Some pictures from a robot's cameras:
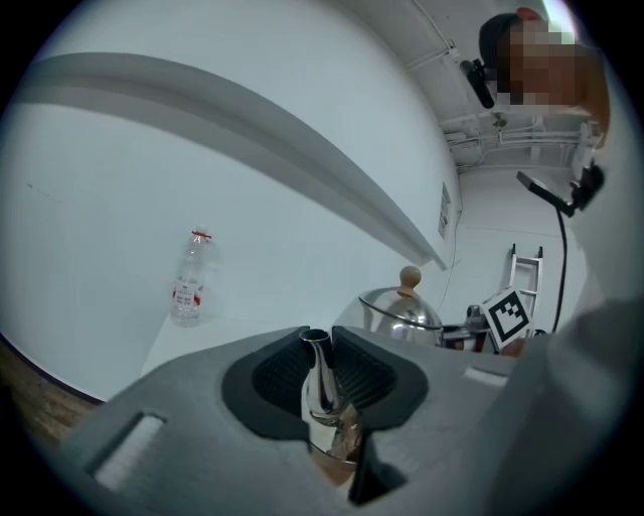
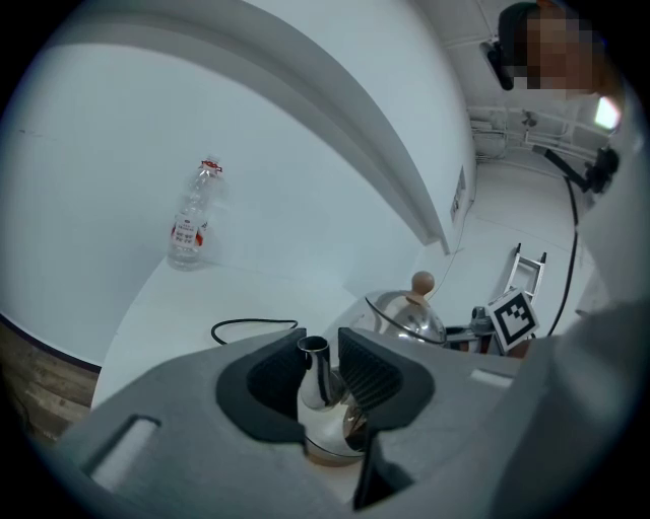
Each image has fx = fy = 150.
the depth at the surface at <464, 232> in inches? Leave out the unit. 56.5
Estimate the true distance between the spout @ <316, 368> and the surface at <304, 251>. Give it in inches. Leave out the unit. 20.9
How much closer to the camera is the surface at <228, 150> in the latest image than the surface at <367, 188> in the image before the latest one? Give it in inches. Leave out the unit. 11.5
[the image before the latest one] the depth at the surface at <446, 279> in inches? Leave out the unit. 57.3
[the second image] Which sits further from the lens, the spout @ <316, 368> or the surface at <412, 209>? surface at <412, 209>
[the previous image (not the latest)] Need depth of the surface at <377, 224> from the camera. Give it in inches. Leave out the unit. 33.0
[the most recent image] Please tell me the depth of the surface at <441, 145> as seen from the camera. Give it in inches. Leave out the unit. 25.5
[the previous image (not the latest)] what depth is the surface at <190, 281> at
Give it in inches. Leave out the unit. 13.5
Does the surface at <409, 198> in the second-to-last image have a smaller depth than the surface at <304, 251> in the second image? no
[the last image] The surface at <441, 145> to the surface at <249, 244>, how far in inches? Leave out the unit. 44.6
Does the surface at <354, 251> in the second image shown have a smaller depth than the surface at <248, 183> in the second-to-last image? no
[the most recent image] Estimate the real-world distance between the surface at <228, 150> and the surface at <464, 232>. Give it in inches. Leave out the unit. 87.5
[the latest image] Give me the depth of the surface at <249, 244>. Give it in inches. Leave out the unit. 18.6
